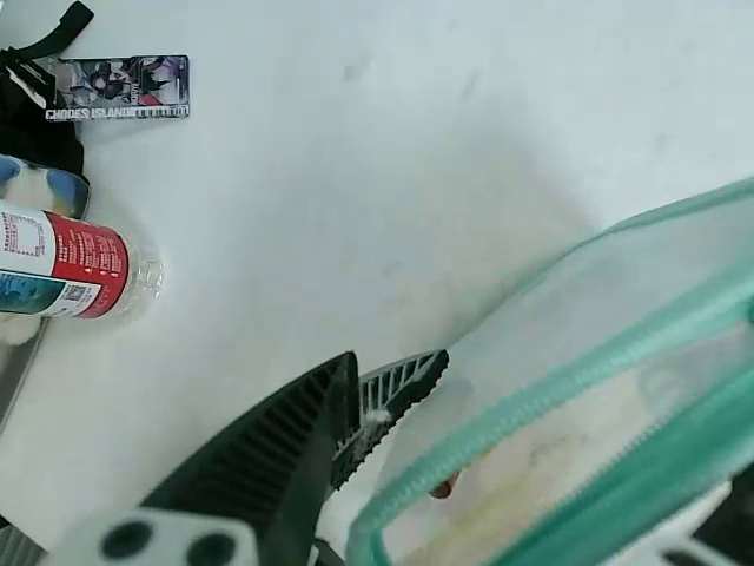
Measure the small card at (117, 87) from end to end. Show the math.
Physical span ≈ 9.2 cm
Edges: (58, 89), (188, 86)
Span in pixels = √((188 - 58)² + (89 - 86)²) = 130 px
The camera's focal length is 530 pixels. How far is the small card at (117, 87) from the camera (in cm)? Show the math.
Depth = focal length · physical span / span in pixels = 530 · 9.2 / 130 = 37.5 cm
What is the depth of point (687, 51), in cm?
28.9
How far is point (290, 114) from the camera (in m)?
0.365
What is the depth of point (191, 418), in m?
0.354
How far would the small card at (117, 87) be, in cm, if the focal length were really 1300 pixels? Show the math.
Depth = focal length · physical span / span in pixels = 1300 · 9.2 / 130 = 92.0 cm
